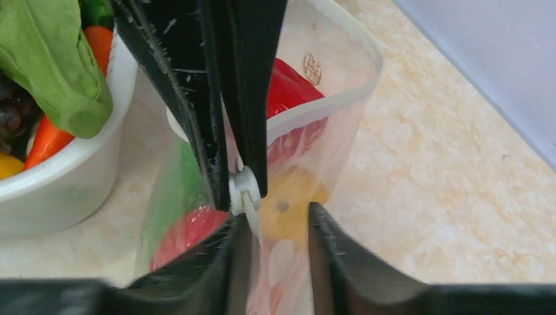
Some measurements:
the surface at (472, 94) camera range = 21.7 inches.
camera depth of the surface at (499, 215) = 18.0 inches.
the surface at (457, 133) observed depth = 19.9 inches.
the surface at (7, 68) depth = 10.5 inches.
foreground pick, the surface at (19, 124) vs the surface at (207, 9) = The surface at (207, 9).
